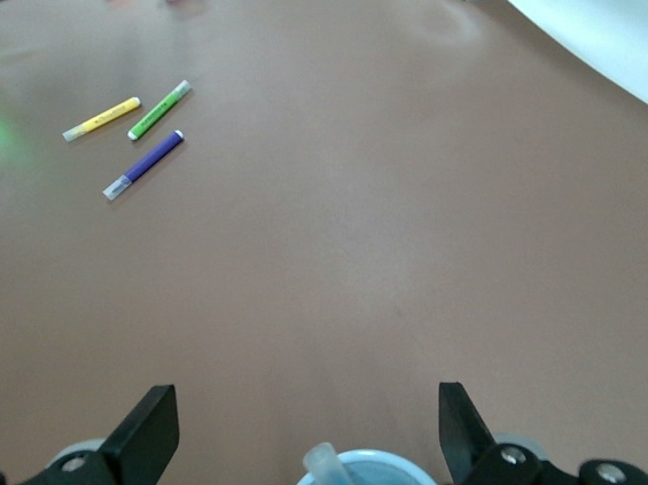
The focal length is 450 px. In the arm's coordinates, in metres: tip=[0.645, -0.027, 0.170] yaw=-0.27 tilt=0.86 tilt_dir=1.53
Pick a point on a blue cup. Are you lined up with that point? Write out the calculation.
Blue cup: at (364, 482)
Spot straight below the gripper: (357, 448)
Gap right in the image ≈ -0.005 m
Gap up in the image ≈ -0.009 m
Image right, in the arm's axes = (cos(yaw), sin(yaw)) = (cos(-0.27), sin(-0.27)) = (0.964, -0.267)
Image up, in the arm's axes = (-sin(yaw), cos(yaw)) = (0.267, 0.964)
Move = gap right × image right + gap up × image up = -0.005 × (0.964, -0.267) + (-0.009) × (0.267, 0.964) = (-0.007, -0.007) m
New position = tip + move = (0.645, -0.027) + (-0.007, -0.007) = (0.638, -0.034) m
Length of the move = √((-0.007)² + (-0.007)²) = 0.010 m
Lined up (within 0.02 m)? 0.010 < 0.02, so yes
